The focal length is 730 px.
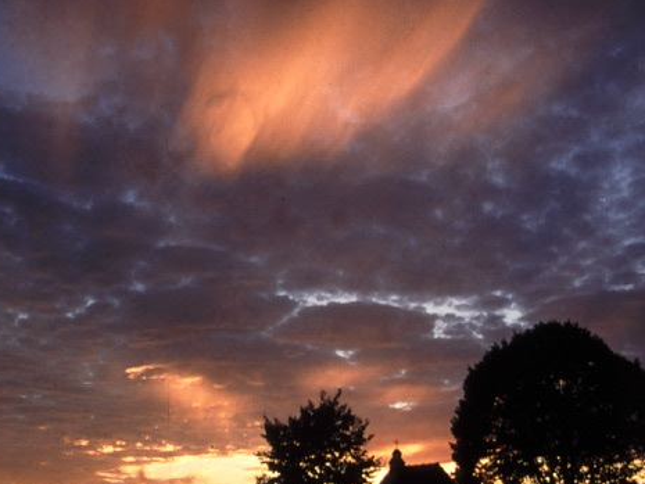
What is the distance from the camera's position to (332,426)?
5447 cm

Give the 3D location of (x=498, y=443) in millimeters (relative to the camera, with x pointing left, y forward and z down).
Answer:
(-11143, 45339, 12755)

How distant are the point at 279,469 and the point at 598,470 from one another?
22.8 metres

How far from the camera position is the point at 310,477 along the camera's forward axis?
53.8m

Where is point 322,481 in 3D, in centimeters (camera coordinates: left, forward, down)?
(1, 5369, 1799)

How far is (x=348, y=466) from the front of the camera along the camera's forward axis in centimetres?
5375

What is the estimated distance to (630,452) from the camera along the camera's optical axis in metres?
43.6

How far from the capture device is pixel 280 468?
53748mm

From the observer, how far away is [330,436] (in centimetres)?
5409

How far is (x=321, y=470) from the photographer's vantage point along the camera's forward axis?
53.9 meters

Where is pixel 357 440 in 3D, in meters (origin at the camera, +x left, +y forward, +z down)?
(-2.65, 54.96, 15.20)

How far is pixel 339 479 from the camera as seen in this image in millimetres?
53437

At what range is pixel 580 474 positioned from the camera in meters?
43.8
